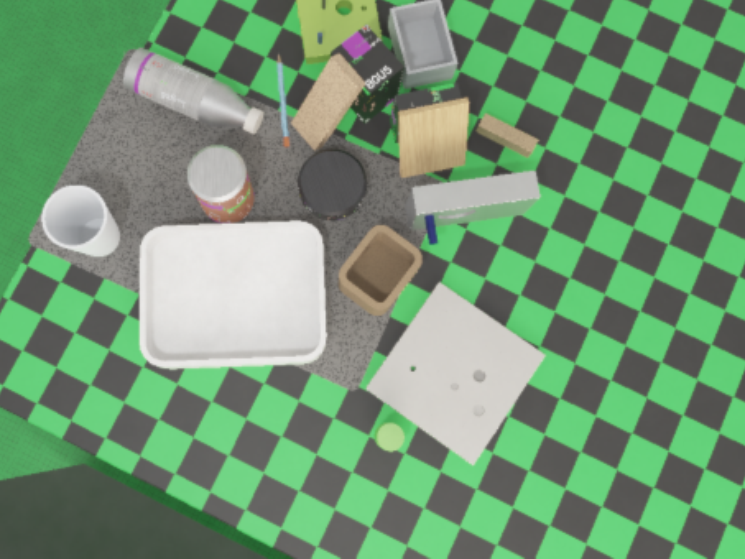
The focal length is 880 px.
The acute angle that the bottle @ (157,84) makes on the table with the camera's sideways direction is 24 degrees.
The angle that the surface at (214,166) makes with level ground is 0 degrees.
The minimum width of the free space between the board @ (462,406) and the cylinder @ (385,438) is 1.5 centimeters.
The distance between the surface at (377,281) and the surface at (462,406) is 18.0 centimeters.
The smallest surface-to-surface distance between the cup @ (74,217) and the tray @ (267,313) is 3.4 centimeters.
